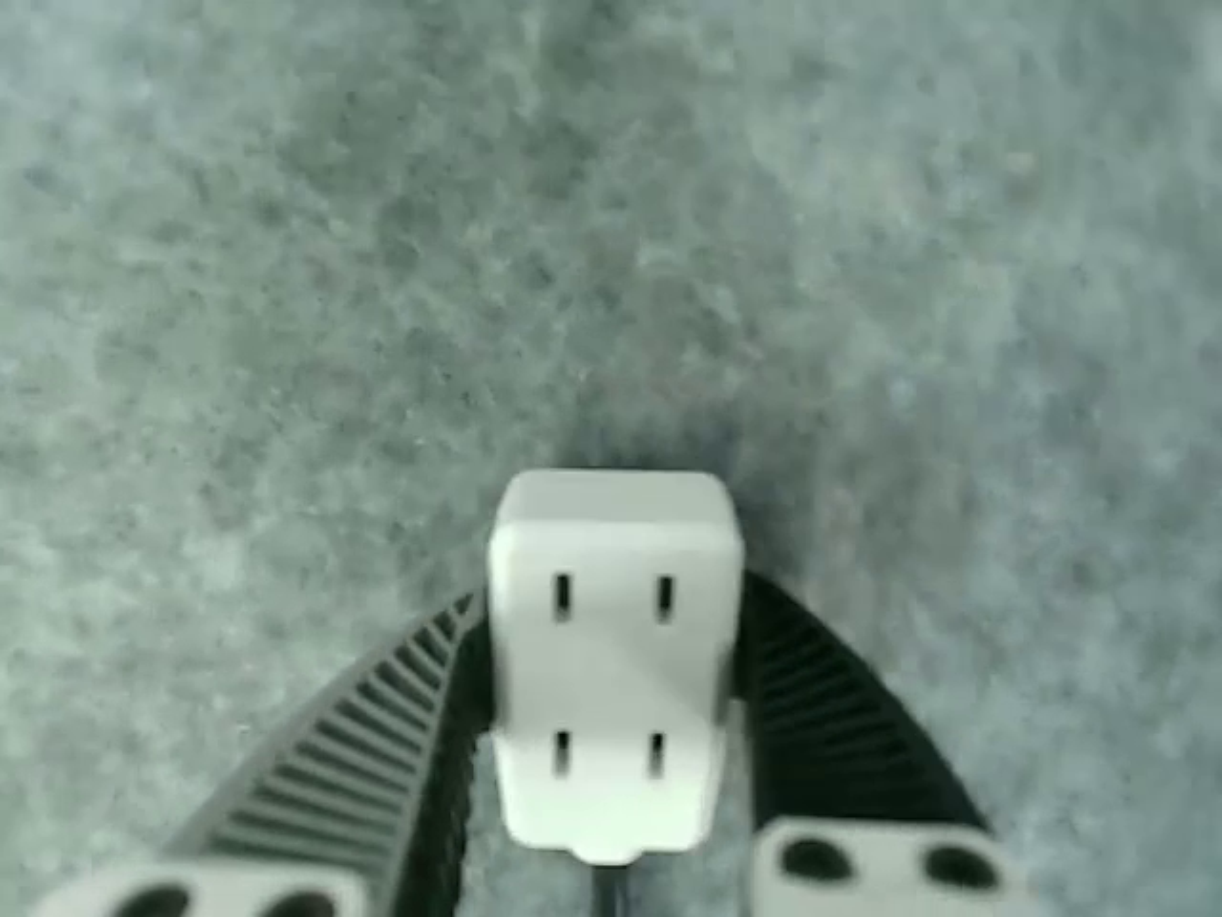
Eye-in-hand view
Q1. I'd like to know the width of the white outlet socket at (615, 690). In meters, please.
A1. 0.027 meters

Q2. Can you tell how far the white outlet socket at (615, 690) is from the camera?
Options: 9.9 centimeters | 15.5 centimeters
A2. 9.9 centimeters

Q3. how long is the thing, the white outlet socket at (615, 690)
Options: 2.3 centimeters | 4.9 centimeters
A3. 4.9 centimeters

